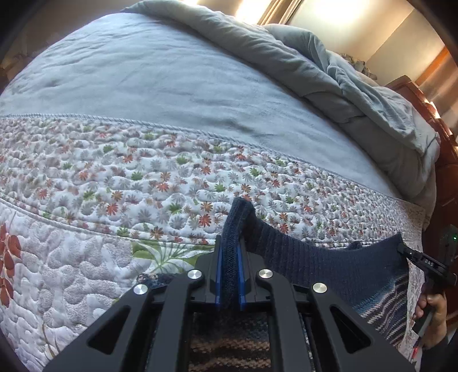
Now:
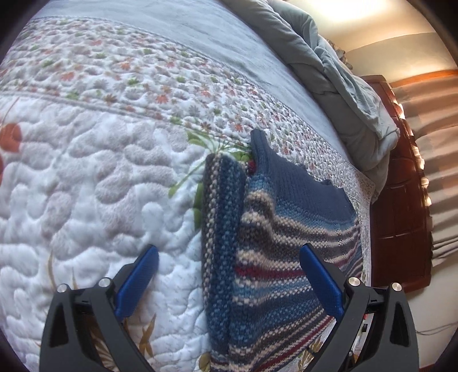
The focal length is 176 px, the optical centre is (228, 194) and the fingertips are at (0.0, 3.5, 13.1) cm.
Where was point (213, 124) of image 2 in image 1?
[167, 226]
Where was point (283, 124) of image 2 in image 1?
[286, 189]
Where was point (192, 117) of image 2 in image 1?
[142, 224]
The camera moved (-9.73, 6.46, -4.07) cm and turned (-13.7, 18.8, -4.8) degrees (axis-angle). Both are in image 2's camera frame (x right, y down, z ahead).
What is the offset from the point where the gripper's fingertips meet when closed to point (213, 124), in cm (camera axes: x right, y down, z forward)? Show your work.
Match in image 1: (167, 226)
Lens distortion: small
Corrected for the turn = (167, 226) rotated by (13.7, -18.8, 4.8) degrees = (91, 176)
Shift in x = 91 - 213 = -122 px
Pixels from centre = 91 - 228 = -137 px
Depth = (focal length * move right - pixels from centre * move ahead) / shift = (176 * (-9.73) - (-137) * (-4.07)) / (-122) = (-1712.48 - 557.59) / (-122) = -2270.07 / (-122) = 18.6 cm
Right of the camera ≈ -1.7 cm
Down from the camera ≈ -7.9 cm
Offset = (right, down, depth) - fingertips = (-1.7, -7.9, 18.6) - (0.0, 3.5, 13.1) = (-1.7, -11.4, 5.5) cm
Between the fingers? no
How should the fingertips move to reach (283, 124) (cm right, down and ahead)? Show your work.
Match in image 1: (286, 189)
Lens distortion: too large to triangulate
Depth ≈ 29.7 cm
Right of the camera ≈ 10.2 cm
Down from the camera ≈ -12.9 cm
Offset = (right, down, depth) - fingertips = (10.2, -12.9, 29.7) - (0.0, 3.5, 13.1) = (10.2, -16.4, 16.6) cm
Between the fingers? no
